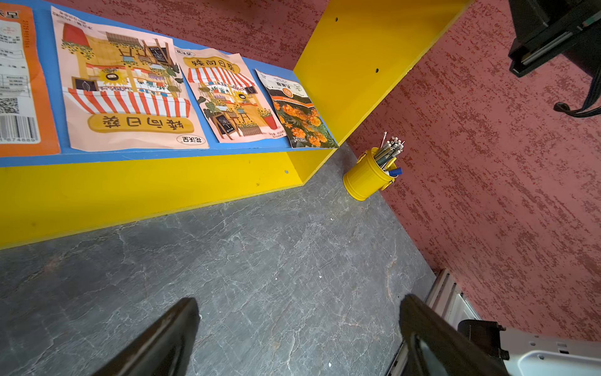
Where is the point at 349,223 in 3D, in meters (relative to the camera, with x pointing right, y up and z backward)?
(0.130, -0.088, -0.535)

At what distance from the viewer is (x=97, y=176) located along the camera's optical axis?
0.290 m

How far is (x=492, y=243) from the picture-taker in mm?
568

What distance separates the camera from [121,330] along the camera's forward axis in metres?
0.235

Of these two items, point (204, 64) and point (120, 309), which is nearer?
point (120, 309)

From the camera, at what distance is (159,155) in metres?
0.218

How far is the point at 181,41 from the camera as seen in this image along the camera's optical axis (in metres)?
0.317

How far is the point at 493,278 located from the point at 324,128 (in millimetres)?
621

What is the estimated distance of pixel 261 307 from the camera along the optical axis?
1.064 feet

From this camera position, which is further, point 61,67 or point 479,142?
point 479,142

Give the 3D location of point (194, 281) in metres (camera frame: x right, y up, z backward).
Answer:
(-0.145, -0.124, -0.295)

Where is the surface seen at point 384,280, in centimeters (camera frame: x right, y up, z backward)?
(20.2, -20.6, -49.5)

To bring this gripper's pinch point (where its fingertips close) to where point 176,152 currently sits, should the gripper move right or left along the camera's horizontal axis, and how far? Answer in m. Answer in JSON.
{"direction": "left", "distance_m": 0.130}

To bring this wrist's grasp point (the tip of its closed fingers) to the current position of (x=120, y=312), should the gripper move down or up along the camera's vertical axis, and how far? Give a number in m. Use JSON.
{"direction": "down", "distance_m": 0.084}

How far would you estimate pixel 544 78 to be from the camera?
45.5cm

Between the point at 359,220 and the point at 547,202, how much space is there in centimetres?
42.2

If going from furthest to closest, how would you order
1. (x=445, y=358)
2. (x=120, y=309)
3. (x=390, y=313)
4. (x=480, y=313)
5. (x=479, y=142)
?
(x=480, y=313), (x=479, y=142), (x=390, y=313), (x=120, y=309), (x=445, y=358)

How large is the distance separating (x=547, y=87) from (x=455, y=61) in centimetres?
19.1

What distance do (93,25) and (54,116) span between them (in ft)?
0.451

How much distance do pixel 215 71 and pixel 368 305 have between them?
488 millimetres

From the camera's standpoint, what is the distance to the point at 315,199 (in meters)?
0.514

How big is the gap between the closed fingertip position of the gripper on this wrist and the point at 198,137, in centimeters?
21.6

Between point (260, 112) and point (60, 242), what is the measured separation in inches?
11.41

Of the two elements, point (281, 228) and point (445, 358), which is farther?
point (281, 228)

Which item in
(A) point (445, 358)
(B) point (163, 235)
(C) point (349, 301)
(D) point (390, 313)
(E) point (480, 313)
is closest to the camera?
(A) point (445, 358)

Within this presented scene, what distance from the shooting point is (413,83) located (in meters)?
0.630

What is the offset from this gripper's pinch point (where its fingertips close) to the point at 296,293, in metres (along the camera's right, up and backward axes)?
(-0.003, -0.122, -0.269)
